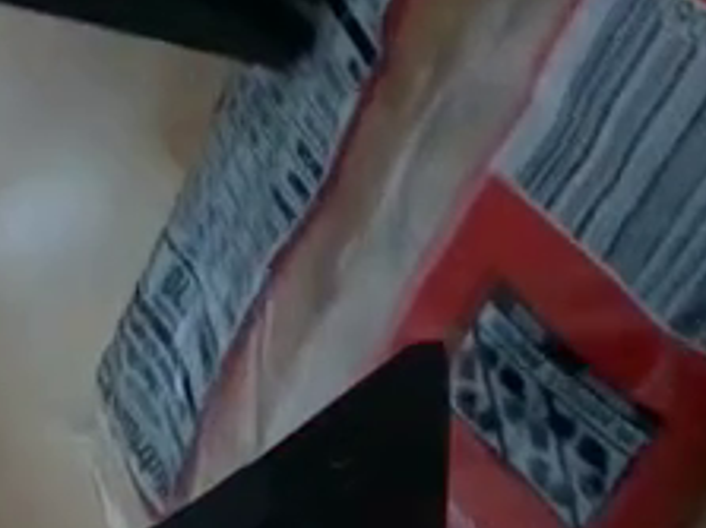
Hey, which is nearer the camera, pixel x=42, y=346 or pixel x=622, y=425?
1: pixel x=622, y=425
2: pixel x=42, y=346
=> 1
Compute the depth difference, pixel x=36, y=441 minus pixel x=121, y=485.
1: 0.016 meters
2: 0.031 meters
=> 2
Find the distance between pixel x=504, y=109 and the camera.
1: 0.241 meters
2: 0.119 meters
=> 2
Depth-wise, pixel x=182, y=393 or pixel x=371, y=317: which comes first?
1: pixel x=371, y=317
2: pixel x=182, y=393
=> 1
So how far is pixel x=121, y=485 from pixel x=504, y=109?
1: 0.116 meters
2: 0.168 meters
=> 1
